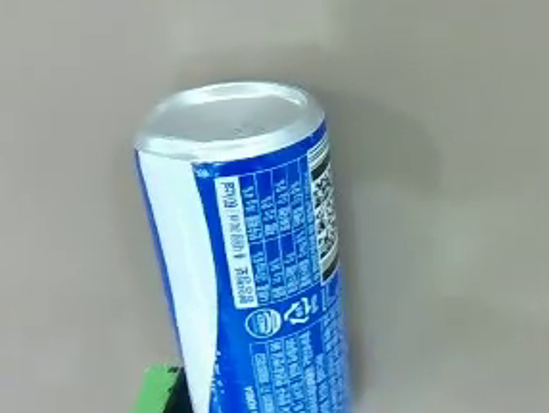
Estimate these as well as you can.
> Report the depth difference of pixel (377, 394) with respect to pixel (381, 193).
a. 2.6 in
b. 1.5 in
b.
> Compared to pixel (503, 166), how much farther from the lens is pixel (98, 296)?
a. 0.5 in
b. 1.7 in
c. 0.9 in
b.
> Give an estimate of the distance between pixel (388, 10) and pixel (98, 296).
a. 10.3 in
b. 5.2 in
c. 40.7 in
d. 20.5 in
b.
> Camera-wise, pixel (10, 385) or pixel (388, 10), which is closer?
a. pixel (388, 10)
b. pixel (10, 385)
a.
> Estimate the camera's range to pixel (258, 70).
a. 1.5 in
b. 15.7 in
c. 3.3 in
d. 7.2 in
d.
> How far does pixel (377, 394) sit from pixel (503, 166)?
a. 2.1 in
b. 3.7 in
b.
